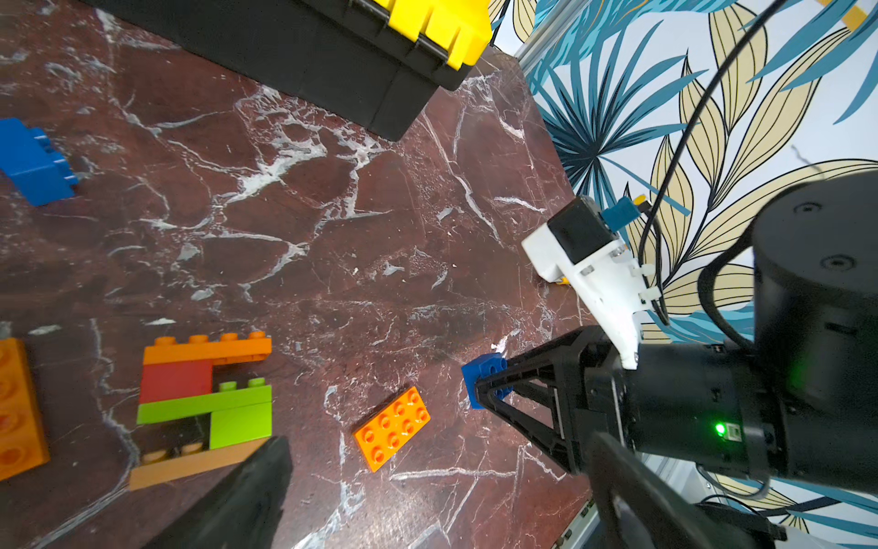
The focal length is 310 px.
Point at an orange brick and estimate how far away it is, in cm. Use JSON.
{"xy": [400, 420], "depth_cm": 26.4}
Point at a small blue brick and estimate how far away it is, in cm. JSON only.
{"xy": [489, 363], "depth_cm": 24.2}
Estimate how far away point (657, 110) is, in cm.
54.3
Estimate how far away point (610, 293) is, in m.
0.180
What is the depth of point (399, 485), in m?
0.256
